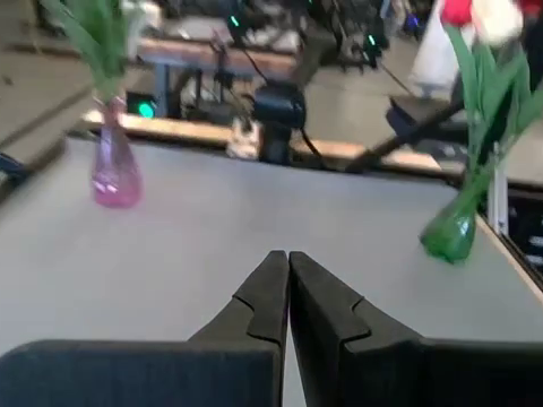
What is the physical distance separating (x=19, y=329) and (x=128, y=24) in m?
0.327

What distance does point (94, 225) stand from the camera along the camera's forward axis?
1.534ft

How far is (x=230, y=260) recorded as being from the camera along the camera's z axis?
1.474ft

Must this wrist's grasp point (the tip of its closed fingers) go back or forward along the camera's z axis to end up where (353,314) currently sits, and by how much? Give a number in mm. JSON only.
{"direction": "back", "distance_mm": 42}

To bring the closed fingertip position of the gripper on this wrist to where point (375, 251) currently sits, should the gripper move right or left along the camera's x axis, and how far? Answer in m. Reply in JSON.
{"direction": "right", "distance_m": 0.134}

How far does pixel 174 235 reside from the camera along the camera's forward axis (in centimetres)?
47.2

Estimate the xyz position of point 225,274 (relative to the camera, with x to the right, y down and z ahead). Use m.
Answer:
(-0.054, 0.083, 0.428)

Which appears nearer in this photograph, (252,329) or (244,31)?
(252,329)

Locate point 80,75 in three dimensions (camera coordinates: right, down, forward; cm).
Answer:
(-203.7, -137.2, 382.5)

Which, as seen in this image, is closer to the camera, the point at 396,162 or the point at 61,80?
the point at 396,162

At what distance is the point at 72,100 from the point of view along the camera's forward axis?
3.222m

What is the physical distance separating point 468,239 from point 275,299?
49.8 cm

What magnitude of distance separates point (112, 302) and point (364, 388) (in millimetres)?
372

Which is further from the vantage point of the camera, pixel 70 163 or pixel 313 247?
pixel 70 163

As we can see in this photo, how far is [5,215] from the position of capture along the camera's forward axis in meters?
0.458

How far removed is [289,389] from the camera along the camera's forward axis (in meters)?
0.322

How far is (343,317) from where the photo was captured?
0.067m

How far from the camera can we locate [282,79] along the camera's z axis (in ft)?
1.986

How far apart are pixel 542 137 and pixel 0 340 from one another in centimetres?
471.8

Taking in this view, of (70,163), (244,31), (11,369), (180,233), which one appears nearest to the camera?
(11,369)

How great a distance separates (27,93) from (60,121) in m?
0.741

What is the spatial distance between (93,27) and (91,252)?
0.249 m

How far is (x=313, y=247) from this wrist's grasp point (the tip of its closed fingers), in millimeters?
388

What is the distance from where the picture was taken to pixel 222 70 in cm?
161.1

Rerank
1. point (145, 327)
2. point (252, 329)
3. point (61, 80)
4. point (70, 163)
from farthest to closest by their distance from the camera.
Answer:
point (61, 80)
point (70, 163)
point (145, 327)
point (252, 329)

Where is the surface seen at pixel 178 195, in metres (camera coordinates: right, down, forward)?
(-0.142, -0.013, 0.552)

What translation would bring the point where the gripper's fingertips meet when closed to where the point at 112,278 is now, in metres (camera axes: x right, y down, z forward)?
(-0.182, 0.063, 0.288)
